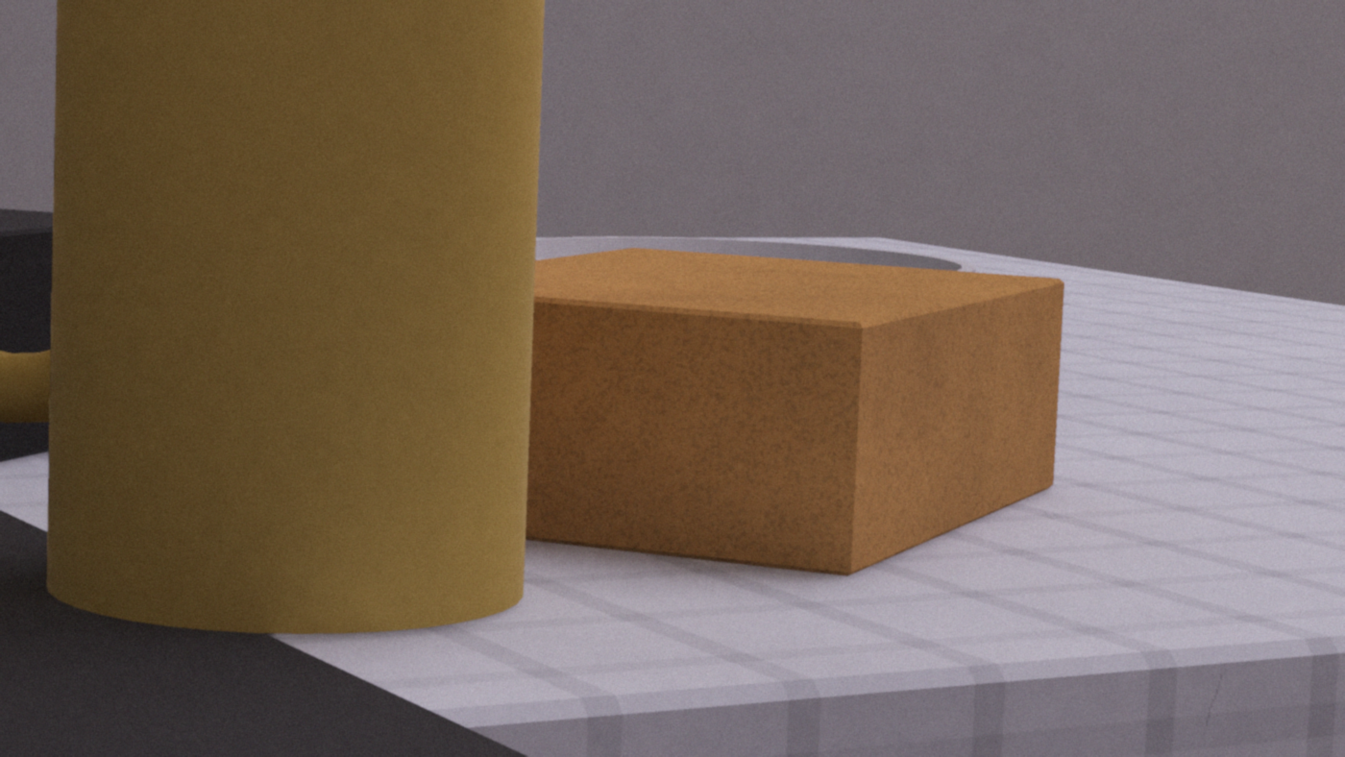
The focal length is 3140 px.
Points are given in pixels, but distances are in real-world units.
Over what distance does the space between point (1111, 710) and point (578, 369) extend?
0.11 m

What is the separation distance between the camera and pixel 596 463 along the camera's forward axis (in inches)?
19.18

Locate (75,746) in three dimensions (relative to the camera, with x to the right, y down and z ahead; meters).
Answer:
(-0.066, 0.041, 0.346)

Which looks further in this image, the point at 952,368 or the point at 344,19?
the point at 952,368

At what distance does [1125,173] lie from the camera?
12.108ft

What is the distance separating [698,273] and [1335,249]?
325.2cm

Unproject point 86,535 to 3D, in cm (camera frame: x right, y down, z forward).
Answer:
(-7.9, 2.1, 42.1)

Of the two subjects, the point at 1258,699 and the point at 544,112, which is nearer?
the point at 1258,699

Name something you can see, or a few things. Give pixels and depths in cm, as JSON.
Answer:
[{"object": "box", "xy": [783, 404], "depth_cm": 47.4}]

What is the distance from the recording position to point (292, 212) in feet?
1.33

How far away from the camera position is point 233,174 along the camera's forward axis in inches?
15.96

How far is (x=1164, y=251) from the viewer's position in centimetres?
370.1

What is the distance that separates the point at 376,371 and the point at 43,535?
0.09m

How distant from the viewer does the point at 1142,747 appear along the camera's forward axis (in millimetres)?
424

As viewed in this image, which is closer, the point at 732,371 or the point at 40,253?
the point at 732,371

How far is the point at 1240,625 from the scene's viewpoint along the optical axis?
1.466 ft

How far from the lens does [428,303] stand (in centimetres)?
41.4

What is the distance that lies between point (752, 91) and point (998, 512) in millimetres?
3157
